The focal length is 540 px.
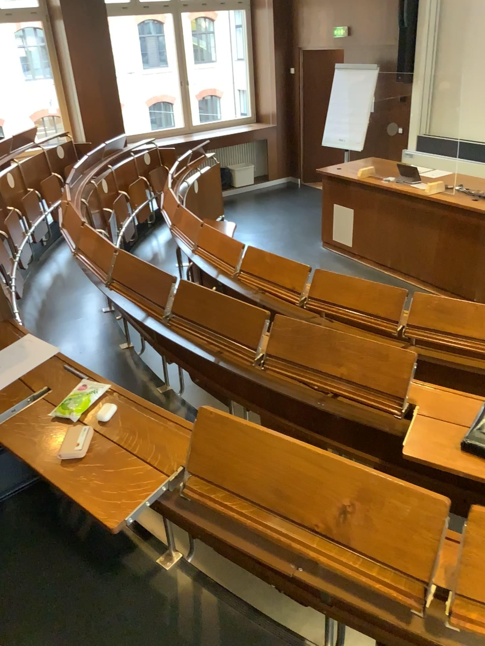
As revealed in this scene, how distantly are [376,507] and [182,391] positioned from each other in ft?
7.97

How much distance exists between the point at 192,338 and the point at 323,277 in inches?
32.8

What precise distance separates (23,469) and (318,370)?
1.41 meters

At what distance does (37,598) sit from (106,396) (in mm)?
864

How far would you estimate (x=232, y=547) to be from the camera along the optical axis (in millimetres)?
1286

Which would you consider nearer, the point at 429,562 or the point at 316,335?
the point at 429,562

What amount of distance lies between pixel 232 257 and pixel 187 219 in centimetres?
79

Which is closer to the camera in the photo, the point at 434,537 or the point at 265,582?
the point at 434,537

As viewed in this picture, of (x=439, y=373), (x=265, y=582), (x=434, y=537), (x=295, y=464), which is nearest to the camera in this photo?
(x=434, y=537)

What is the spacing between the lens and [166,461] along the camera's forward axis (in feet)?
4.40

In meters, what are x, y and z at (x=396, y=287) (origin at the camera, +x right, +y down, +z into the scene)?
(0.77, -0.14, 2.68)

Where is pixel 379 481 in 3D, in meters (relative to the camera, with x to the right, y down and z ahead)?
(0.26, 0.32, 1.03)

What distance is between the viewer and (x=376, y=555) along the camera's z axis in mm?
1028

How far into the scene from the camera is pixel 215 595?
6.04 feet

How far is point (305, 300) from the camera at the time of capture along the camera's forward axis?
2.95m

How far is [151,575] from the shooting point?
6.31 feet

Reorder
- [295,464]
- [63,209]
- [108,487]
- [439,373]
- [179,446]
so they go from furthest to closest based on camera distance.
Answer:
[63,209], [439,373], [179,446], [108,487], [295,464]

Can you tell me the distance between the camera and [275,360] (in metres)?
2.08

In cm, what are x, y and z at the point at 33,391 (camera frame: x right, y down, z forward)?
(-64, 23, 165)

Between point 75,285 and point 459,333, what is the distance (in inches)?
135

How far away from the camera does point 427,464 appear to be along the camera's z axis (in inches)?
64.4

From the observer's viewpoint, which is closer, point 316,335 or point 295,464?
point 295,464

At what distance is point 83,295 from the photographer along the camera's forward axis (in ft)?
15.2
